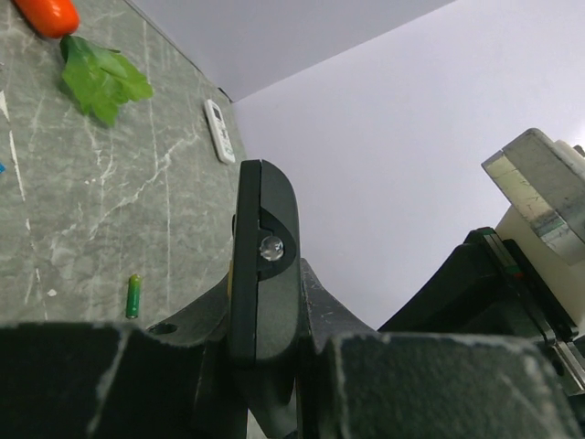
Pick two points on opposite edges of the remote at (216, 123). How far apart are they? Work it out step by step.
Real size ~ 13.6 cm
Opposite edges: (210, 100), (228, 163)
Size in the image = sqrt((228 - 210)**2 + (163 - 100)**2) = 66 px
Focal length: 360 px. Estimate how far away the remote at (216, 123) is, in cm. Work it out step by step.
Distance = focal length * real size / size in the image = 360 * 13.6 / 66 = 74.2 cm
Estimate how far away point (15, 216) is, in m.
0.269
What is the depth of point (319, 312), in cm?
8.8
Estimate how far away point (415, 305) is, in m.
0.189
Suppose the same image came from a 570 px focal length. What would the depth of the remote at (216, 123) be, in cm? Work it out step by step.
Distance = focal length * real size / size in the image = 570 * 13.6 / 66 = 117.5 cm
